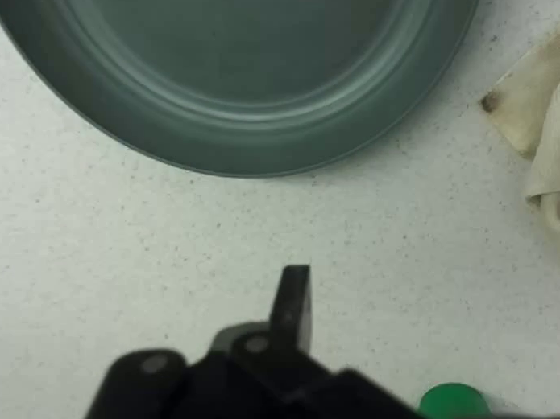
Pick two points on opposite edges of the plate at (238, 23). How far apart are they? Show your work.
True size ≈ 22.9 cm
Edges: (16, 47), (458, 47)
Size in pixels = 458 - 16 = 442 px
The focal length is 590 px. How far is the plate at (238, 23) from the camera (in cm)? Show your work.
Distance = focal length × true size / size in pixels = 590 × 22.9 / 442 = 30.6 cm
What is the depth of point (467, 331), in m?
0.42
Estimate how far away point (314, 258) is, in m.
0.40
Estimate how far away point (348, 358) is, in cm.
44.1
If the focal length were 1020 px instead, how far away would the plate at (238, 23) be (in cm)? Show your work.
Distance = focal length × true size / size in pixels = 1020 × 22.9 / 442 = 52.8 cm
